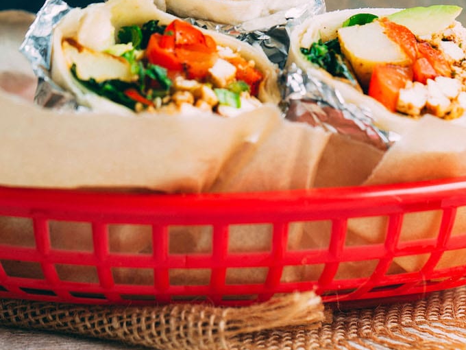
The estimated depth of the flour tortilla at x=104, y=34 from the camera is 0.41 m.
The avocado slice at x=426, y=18 sits 0.45 m from the camera.
In this image, the depth of the diced potato at x=96, y=63 is roughly 0.40 m.
The burrito half at x=155, y=62 has a depth from the camera of 0.40 m.
In this image, the depth of the spot at pixel x=121, y=160 is roughly 0.36 m.
Seen from the camera, the aluminum foil wrapper at x=354, y=117 lies at a depth of 0.40 m.
In the real scene, the red bell pepper piece at x=183, y=49 and the avocado slice at x=426, y=18 are separated by 0.09 m, point to point.
